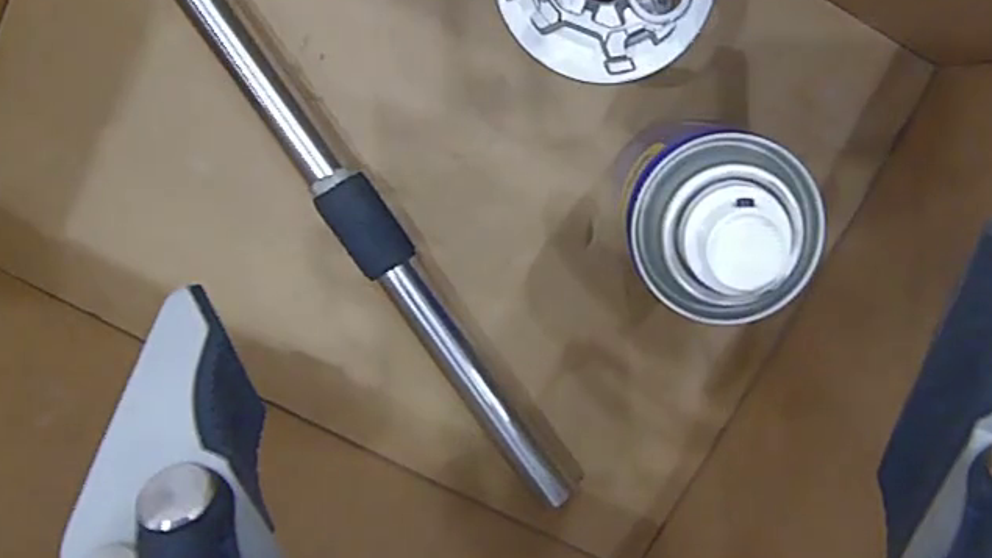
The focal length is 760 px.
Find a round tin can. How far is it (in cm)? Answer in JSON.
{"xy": [725, 216], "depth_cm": 15.7}
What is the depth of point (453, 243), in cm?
26.9
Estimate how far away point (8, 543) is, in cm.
17.4
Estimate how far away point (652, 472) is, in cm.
28.7
